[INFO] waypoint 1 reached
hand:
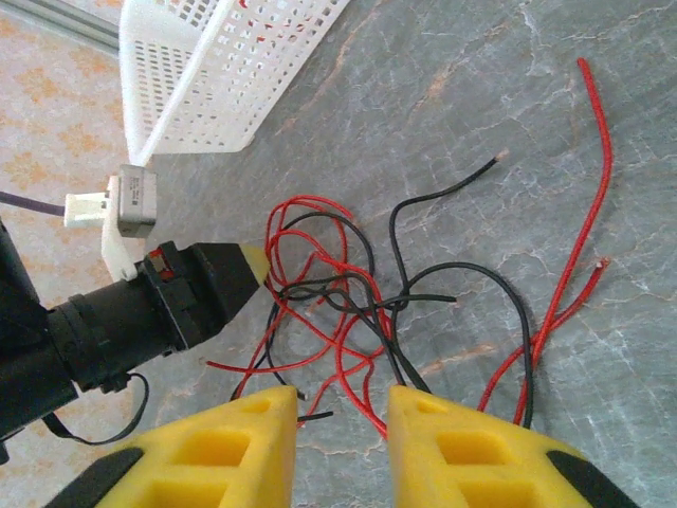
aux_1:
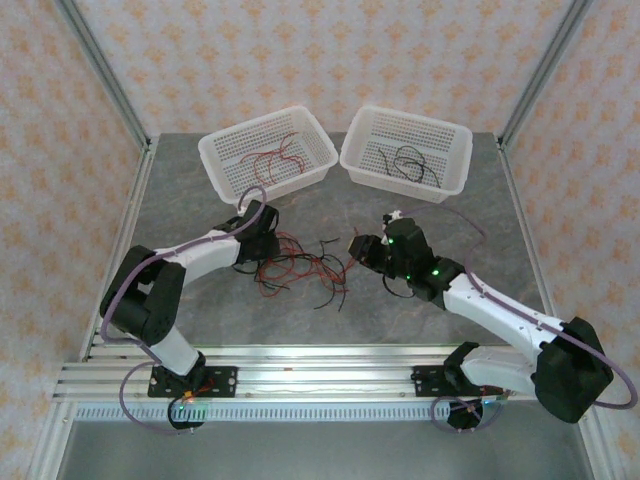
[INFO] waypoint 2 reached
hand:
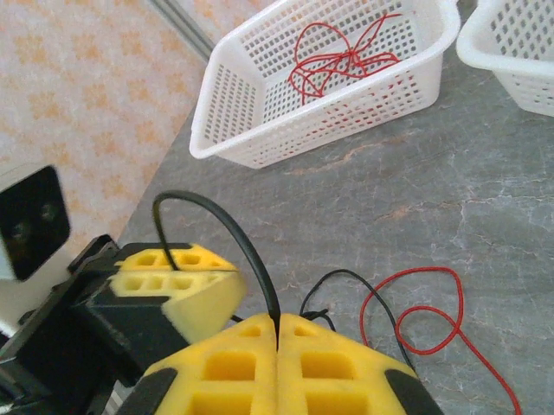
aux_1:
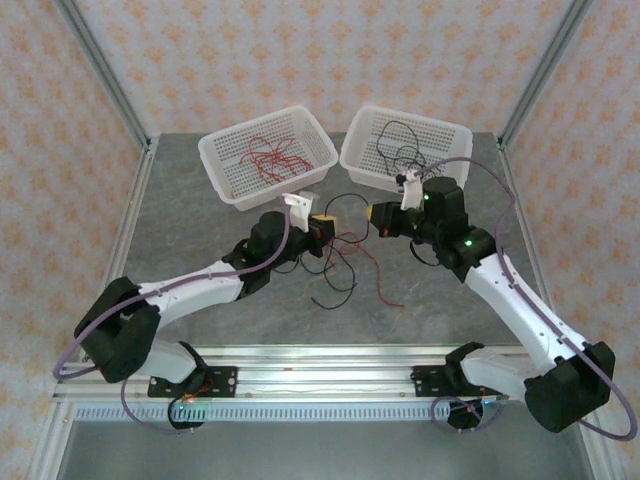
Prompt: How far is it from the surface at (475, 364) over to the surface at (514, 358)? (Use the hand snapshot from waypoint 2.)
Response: 2.8 centimeters

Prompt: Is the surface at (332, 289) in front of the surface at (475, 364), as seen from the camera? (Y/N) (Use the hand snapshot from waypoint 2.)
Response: N

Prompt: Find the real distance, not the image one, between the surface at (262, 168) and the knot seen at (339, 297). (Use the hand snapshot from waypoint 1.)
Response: 17.3 centimeters

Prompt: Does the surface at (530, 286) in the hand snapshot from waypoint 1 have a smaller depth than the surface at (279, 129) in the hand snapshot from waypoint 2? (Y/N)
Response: Y

